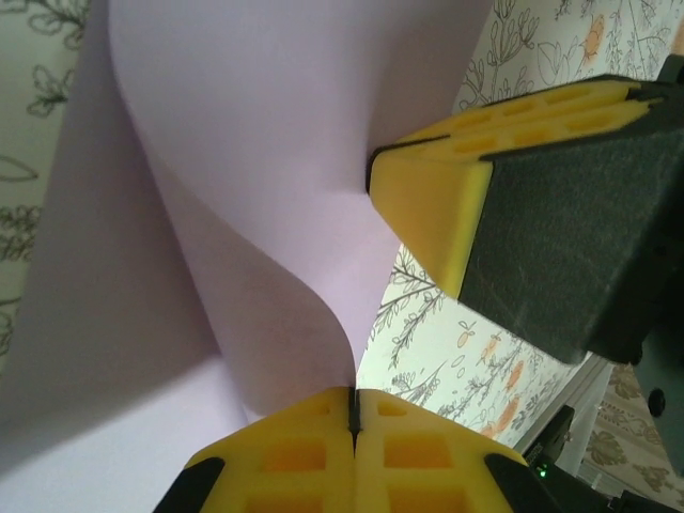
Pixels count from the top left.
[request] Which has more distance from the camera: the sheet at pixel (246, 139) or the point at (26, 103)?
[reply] I think the sheet at pixel (246, 139).
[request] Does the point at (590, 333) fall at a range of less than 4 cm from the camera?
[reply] nope
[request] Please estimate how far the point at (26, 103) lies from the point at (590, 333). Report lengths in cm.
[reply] Straight line: 11.8 cm.
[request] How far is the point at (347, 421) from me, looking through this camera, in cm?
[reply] Close to 7.4 cm.
